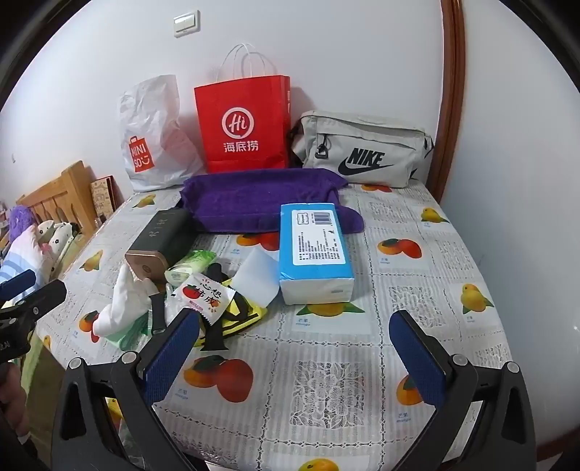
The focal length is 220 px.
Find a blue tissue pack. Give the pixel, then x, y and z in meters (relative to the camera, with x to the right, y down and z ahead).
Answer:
(314, 246), at (0.025, 0.001, 0.284)

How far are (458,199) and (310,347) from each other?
2.074ft

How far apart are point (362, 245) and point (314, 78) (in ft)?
1.605

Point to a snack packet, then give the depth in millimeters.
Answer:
(201, 295), 246 millimeters

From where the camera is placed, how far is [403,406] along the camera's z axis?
17.5 centimetres

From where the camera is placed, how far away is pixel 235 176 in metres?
0.526

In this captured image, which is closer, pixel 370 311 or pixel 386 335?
pixel 386 335

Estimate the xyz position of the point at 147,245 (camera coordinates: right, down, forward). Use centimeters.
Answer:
(-22.2, -0.1, 28.5)

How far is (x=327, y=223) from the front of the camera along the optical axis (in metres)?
0.318

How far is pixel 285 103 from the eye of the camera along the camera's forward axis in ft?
1.550

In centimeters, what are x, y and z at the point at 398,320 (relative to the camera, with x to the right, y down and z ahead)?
(5.0, 3.5, 9.4)

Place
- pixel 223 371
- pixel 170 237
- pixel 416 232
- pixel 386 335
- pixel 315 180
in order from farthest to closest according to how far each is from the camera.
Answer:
pixel 315 180, pixel 416 232, pixel 170 237, pixel 386 335, pixel 223 371

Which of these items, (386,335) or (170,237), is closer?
(386,335)

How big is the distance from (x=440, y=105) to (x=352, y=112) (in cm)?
30.5

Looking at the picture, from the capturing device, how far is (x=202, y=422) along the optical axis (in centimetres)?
16.4

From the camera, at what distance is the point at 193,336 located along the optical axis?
9.4 centimetres

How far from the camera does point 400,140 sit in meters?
0.478

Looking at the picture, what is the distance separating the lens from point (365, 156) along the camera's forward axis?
0.493m

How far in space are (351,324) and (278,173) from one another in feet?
1.318
